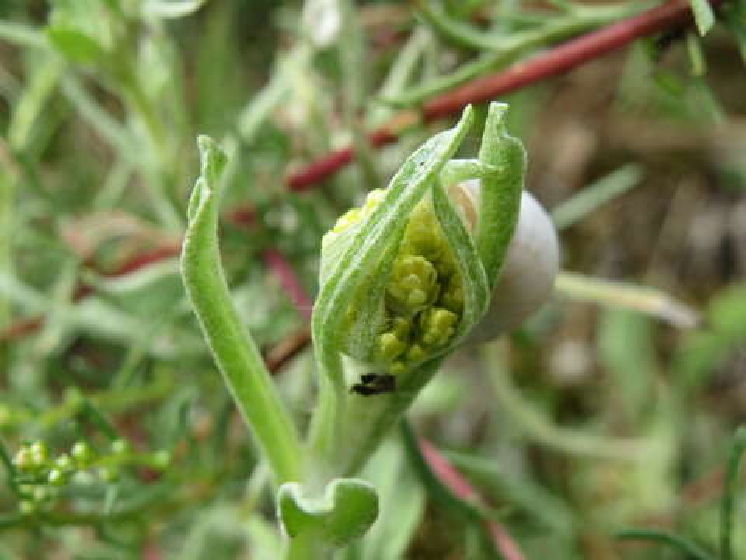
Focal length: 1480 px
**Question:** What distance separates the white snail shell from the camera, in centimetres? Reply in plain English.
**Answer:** Roughly 10.5cm from the viewpoint.

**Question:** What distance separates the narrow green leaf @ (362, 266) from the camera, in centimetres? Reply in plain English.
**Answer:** Roughly 9.1cm from the viewpoint.

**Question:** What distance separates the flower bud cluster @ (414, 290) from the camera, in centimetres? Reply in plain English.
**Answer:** Roughly 9.5cm from the viewpoint.

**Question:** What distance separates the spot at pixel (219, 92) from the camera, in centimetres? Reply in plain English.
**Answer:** Roughly 19.6cm from the viewpoint.

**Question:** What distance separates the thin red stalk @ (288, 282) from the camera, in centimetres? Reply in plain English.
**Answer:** Roughly 14.8cm from the viewpoint.

